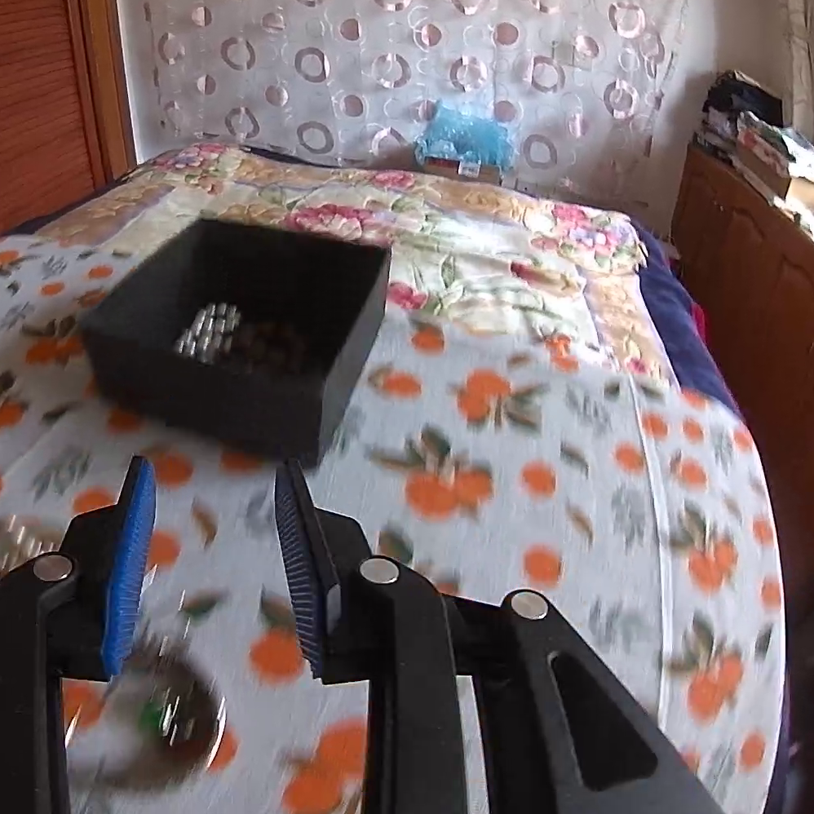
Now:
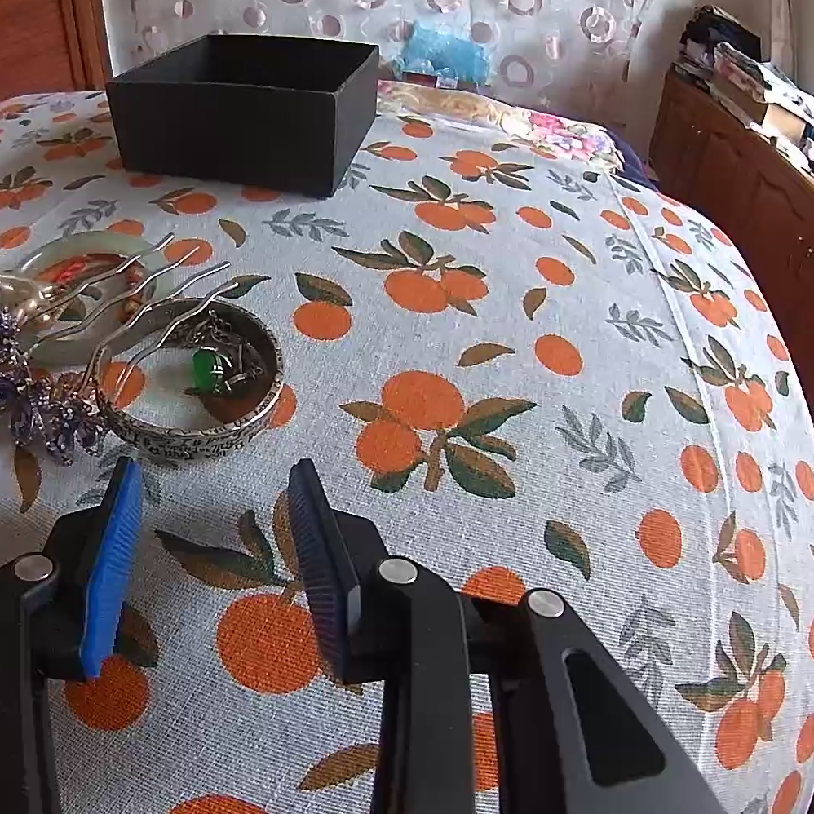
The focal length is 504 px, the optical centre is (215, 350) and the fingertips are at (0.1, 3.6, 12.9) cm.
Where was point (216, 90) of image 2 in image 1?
[190, 365]
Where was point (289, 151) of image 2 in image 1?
[270, 431]
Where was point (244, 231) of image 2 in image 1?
[216, 522]
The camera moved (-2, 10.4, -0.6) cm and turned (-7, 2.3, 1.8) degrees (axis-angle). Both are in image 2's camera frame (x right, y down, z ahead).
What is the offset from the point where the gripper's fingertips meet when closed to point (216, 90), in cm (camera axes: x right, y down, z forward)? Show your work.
In image 1: (190, 365)
Lens distortion: too large to triangulate
Estimated depth ≈ 22.0 cm
Right of the camera ≈ 0.0 cm
Down from the camera ≈ -12.6 cm
Offset = (right, down, depth) - fingertips = (0.0, -12.6, 22.0) - (0.1, 3.6, 12.9) = (-0.1, -16.2, 9.1) cm
Is that point where the fingertips would close? no
